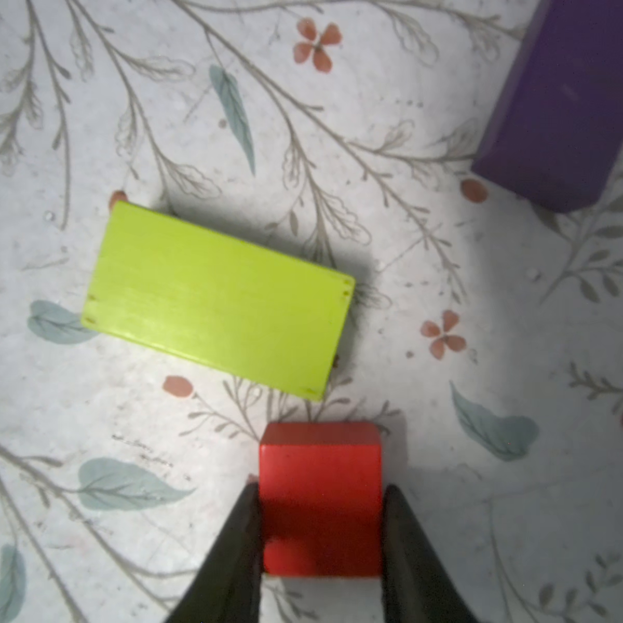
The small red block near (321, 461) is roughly 3 cm across.
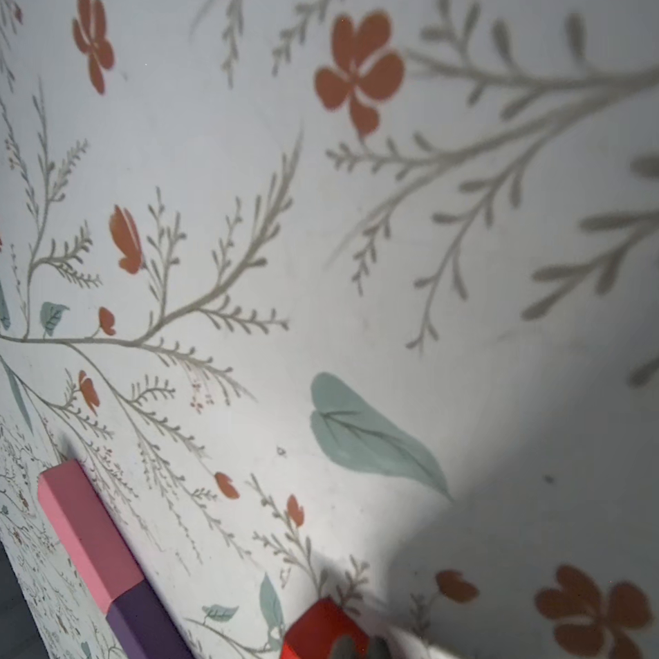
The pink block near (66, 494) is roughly 2 cm across.
